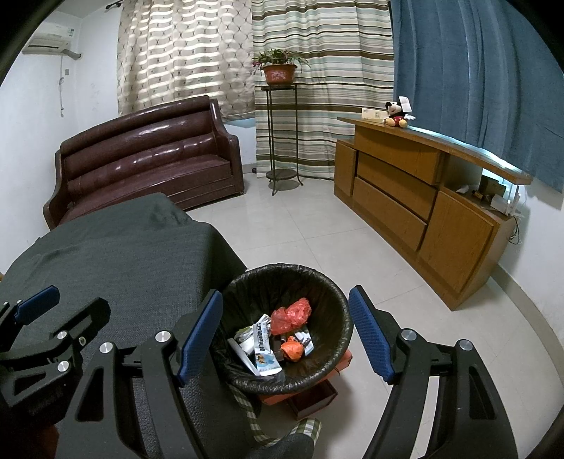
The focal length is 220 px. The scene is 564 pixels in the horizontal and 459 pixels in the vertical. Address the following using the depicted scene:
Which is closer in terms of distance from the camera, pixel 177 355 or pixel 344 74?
pixel 177 355

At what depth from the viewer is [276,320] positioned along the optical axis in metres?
0.377

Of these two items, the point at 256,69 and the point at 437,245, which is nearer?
the point at 437,245

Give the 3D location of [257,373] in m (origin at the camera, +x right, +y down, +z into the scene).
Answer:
(-0.047, 0.228, 0.312)

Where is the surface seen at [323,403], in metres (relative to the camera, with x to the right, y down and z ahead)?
(0.109, 0.472, 0.477)

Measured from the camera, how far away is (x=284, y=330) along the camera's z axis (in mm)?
375

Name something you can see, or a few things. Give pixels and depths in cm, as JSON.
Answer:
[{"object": "red box", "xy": [310, 395], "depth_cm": 46.4}, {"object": "wooden sideboard", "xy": [423, 198], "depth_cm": 85.2}, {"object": "plant stand", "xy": [282, 141], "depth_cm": 197.1}, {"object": "black-lined trash bin", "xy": [338, 318], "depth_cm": 32.3}, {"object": "brown leather sofa", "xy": [148, 159], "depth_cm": 164.9}]

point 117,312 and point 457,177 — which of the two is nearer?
point 117,312

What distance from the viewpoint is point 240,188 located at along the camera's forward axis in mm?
1851

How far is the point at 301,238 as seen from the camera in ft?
4.400

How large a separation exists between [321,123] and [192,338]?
2089mm

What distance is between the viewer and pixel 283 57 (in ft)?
4.157

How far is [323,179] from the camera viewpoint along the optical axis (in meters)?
2.116

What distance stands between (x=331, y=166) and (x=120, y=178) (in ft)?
6.776

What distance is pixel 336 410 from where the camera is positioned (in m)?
0.505

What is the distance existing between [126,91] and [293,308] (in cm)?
257.1

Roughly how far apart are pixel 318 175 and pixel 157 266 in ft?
6.609

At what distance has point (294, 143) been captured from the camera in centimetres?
193.4
